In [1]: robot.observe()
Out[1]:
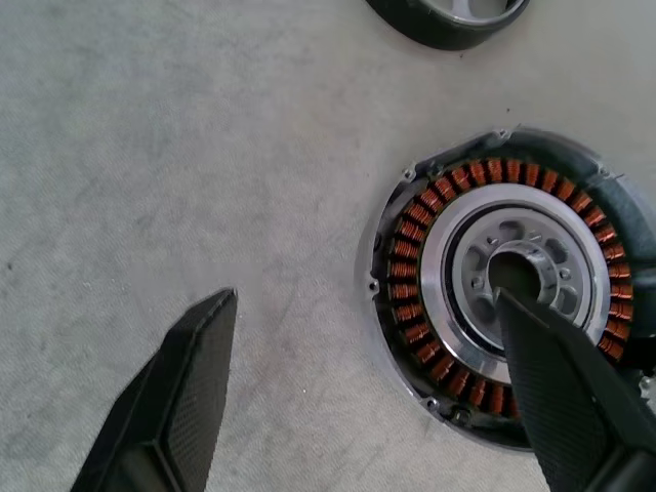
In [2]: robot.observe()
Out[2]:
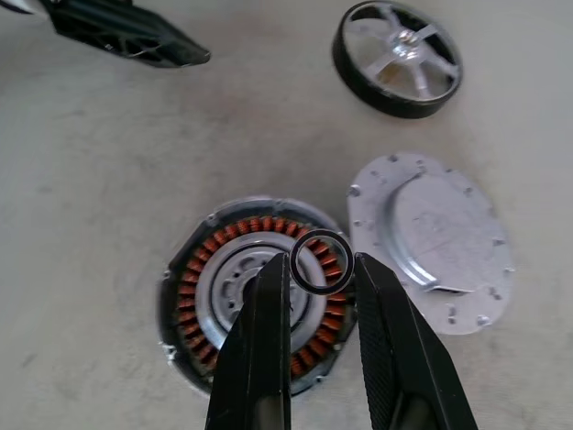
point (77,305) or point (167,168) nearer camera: point (77,305)
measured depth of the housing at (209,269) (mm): 168
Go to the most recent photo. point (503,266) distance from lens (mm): 178
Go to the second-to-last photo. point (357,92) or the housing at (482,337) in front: housing at (482,337)
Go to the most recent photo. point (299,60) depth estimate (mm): 250
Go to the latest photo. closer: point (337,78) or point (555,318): point (555,318)
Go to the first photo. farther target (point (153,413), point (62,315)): point (62,315)
